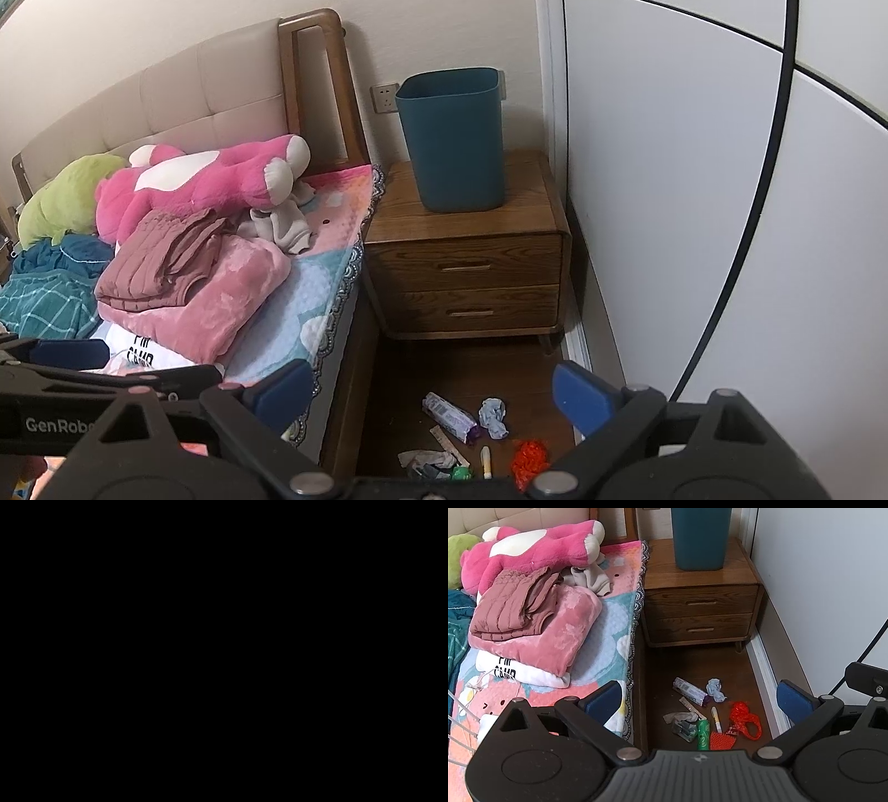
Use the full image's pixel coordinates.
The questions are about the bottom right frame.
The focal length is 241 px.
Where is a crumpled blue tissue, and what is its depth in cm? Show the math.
Position in the image: (715, 690)
Edges: (710, 679), (720, 702)
Apparent size = √((720 − 710)² + (702 − 679)²) = 25 px
Physical size ≈ 11.2 cm
Depth = focal length × physical size ÷ apparent size = 241 × 11.2 ÷ 25 = 108.0 cm
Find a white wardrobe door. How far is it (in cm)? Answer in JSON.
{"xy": [846, 572], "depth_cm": 47.6}
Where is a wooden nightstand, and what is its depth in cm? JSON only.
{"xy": [702, 585], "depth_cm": 86.1}
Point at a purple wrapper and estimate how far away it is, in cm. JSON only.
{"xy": [689, 690], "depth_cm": 101.9}
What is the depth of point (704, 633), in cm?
105.2
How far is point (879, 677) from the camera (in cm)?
10.6
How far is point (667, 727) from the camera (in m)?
0.93
